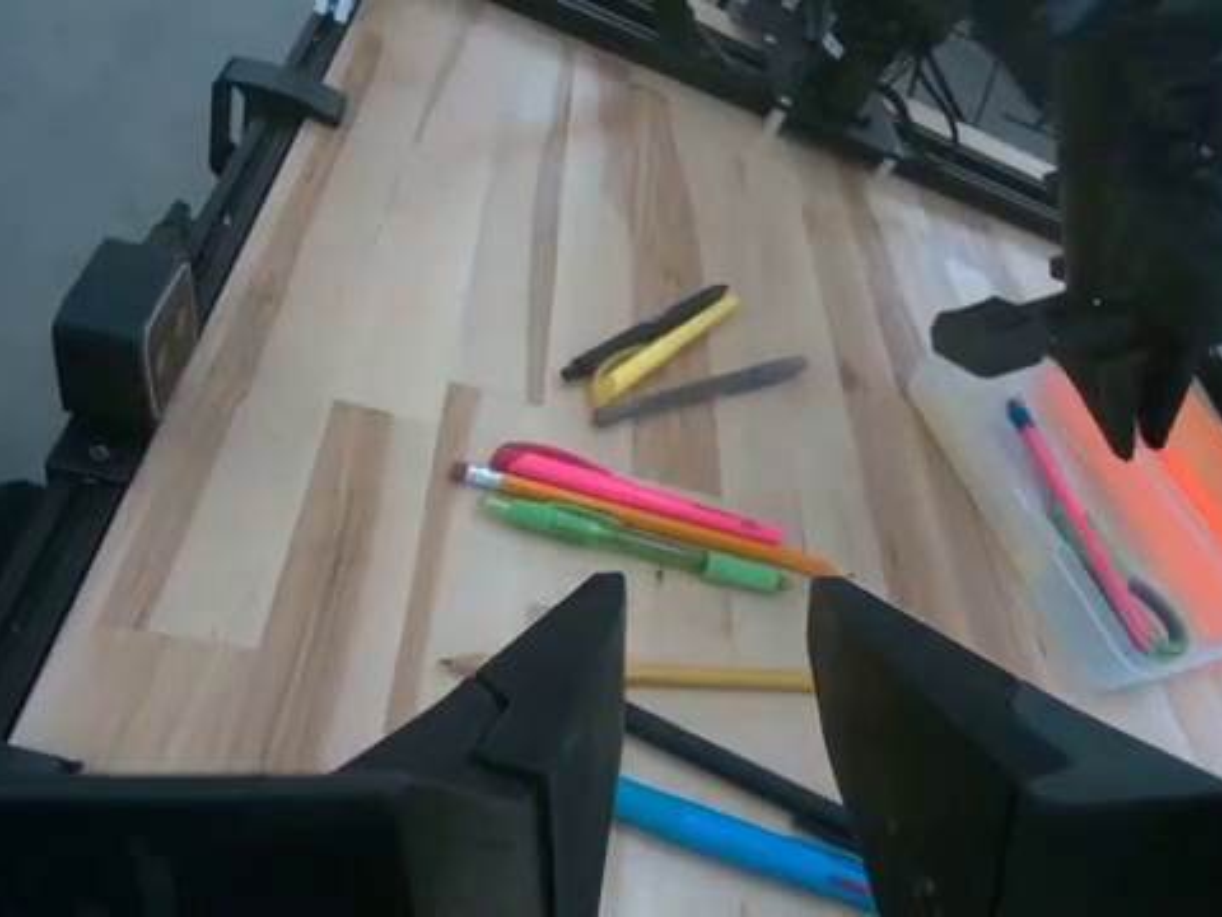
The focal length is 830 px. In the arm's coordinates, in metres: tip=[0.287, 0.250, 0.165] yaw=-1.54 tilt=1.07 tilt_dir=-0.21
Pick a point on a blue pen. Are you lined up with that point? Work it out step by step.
Blue pen: at (772, 854)
Spot straight below the gripper: (425, 882)
Gap right in the picture ≈ 0.115 m
Gap up in the picture ≈ 0.017 m
Picture right, in the arm's axes = (cos(yaw), sin(yaw)) = (cos(-1.54), sin(-1.54)) = (0.031, -1.000)
Picture up, in the arm's axes = (-sin(yaw), cos(yaw)) = (1.000, 0.031)
Move = gap right × picture right + gap up × picture up = 0.115 × (0.031, -1.000) + 0.017 × (1.000, 0.031) = (0.021, -0.114) m
Goal = tip + move = (0.287, 0.250) + (0.021, -0.114) = (0.308, 0.136) m
Length of the move = √(0.021² + (-0.114)²) = 0.116 m
Lined up (within 0.02 m)? 0.116 ≥ 0.02, so no
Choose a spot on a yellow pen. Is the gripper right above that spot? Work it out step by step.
Yellow pen: at (619, 373)
Spot straight below the gripper: (425, 882)
Gap right in the picture ≈ 0.055 m
Gap up in the picture ≈ 0.226 m
Picture right, in the arm's axes = (cos(yaw), sin(yaw)) = (cos(-1.54), sin(-1.54)) = (0.031, -1.000)
Picture up, in the arm's axes = (-sin(yaw), cos(yaw)) = (1.000, 0.031)
Move = gap right × picture right + gap up × picture up = 0.055 × (0.031, -1.000) + 0.226 × (1.000, 0.031) = (0.228, -0.048) m
Goal = tip + move = (0.287, 0.250) + (0.228, -0.048) = (0.515, 0.202) m
Length of the move = √(0.228² + (-0.048)²) = 0.233 m
Lined up (within 0.02 m)? 0.233 ≥ 0.02, so no
